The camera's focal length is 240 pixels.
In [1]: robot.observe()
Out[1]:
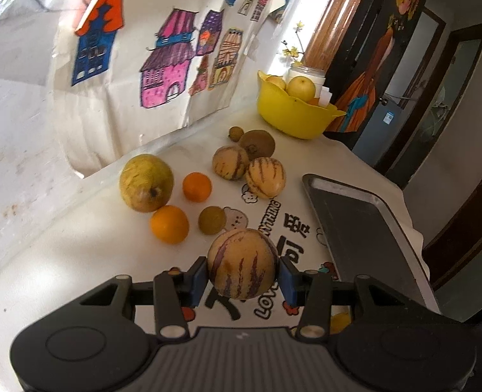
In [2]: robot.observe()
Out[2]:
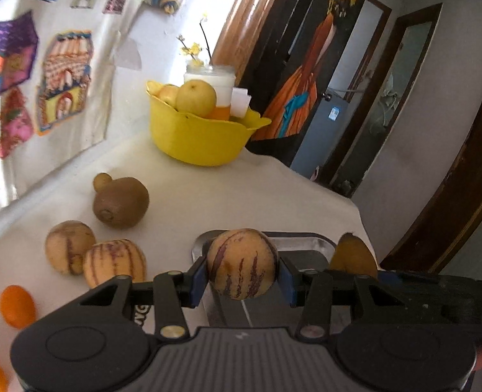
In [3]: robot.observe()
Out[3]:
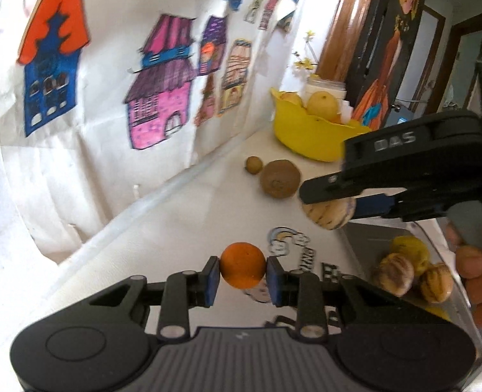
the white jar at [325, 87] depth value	0.39 m
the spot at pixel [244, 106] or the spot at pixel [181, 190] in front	the spot at pixel [181, 190]
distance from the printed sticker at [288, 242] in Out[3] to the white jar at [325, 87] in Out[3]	0.30 m
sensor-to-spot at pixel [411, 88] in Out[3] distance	1.73 m
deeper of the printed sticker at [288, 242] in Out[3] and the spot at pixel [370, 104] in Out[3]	the spot at pixel [370, 104] in Out[3]
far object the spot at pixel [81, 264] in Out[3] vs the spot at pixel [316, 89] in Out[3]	the spot at pixel [316, 89] in Out[3]
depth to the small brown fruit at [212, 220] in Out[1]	0.23 m
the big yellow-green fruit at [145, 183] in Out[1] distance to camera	0.19 m
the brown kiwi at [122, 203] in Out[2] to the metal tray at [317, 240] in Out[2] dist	0.25 m
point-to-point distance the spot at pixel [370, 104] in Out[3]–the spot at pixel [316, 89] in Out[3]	0.73 m
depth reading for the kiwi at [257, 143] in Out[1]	0.35 m
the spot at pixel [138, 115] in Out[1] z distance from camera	0.22 m
